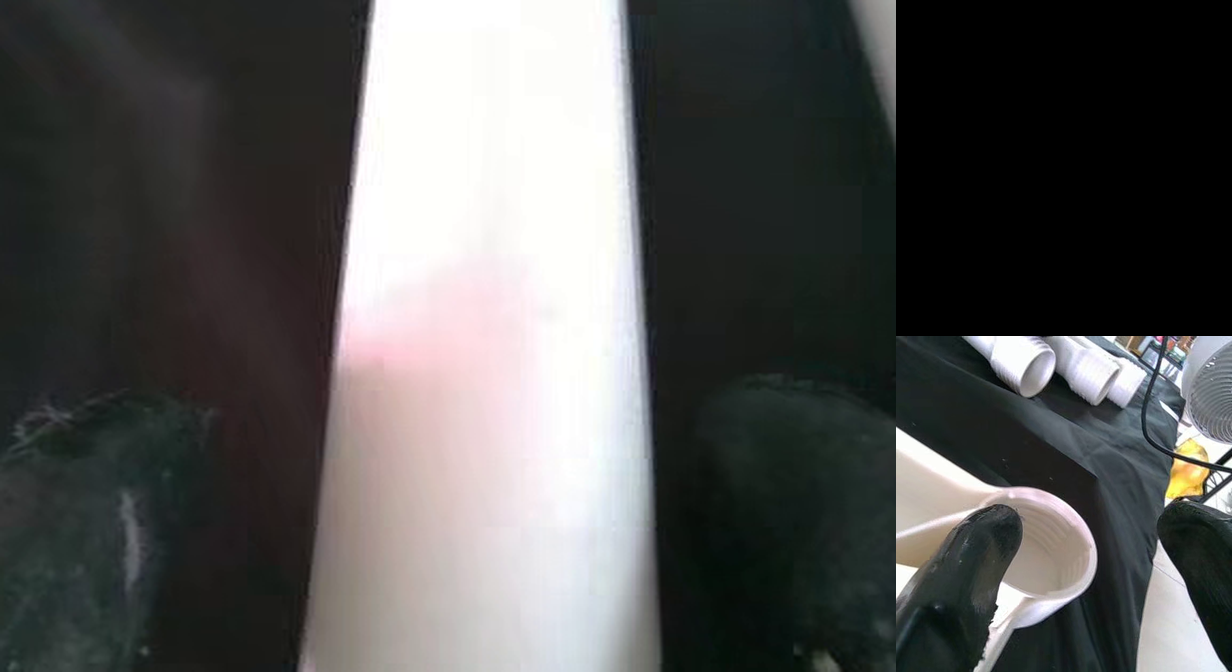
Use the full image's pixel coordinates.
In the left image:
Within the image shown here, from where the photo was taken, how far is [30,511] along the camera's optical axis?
0.210ft

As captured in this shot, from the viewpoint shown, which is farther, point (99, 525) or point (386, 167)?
point (386, 167)

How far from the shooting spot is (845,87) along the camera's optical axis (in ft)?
0.416

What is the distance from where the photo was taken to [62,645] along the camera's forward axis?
0.201ft

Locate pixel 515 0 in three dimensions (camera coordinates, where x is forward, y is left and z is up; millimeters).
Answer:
(125, -9, 48)

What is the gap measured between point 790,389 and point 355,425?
0.155 ft

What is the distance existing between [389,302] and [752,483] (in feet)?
0.155

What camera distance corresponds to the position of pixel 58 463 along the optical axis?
0.228 ft

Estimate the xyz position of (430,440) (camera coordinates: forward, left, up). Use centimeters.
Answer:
(9.6, 0.2, -1.2)

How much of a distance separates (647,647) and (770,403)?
2.7 centimetres

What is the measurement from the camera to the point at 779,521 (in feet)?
0.256

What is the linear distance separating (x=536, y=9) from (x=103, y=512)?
9.2 cm

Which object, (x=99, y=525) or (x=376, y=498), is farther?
(x=376, y=498)

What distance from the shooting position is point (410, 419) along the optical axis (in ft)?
0.324

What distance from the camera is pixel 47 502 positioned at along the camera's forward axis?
0.065 m

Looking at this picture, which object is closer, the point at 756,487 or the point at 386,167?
the point at 756,487

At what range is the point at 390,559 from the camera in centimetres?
9.1
